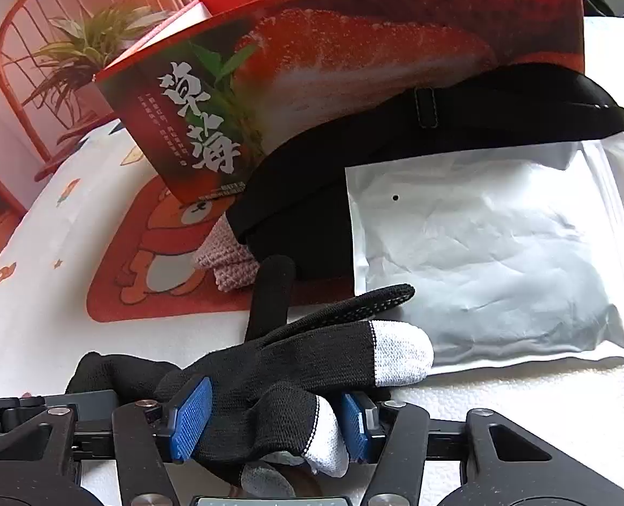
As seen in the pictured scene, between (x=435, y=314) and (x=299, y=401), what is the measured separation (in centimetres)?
7.4

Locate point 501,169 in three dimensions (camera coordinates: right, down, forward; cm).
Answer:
(9.4, -4.3, 18.1)

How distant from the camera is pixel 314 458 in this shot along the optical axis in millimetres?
115

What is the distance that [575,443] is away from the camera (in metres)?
0.12

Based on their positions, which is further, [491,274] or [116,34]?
[116,34]

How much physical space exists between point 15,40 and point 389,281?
2.699 feet

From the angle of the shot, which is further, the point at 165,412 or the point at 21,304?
the point at 21,304

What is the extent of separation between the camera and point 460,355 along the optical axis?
16.0cm

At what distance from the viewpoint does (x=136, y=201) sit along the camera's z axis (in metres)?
0.36

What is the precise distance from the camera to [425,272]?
175 mm

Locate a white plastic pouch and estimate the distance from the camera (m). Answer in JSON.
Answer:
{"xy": [494, 261], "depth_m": 0.165}

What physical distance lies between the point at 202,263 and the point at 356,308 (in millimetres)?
112

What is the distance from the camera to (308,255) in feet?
0.68

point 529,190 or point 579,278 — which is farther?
point 529,190

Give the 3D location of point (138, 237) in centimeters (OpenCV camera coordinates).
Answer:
(-14.4, -1.5, 31.7)

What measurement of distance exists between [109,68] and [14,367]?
0.25 metres

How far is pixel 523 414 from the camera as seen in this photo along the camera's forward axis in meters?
0.14

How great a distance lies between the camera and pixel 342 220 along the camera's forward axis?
8.07 inches
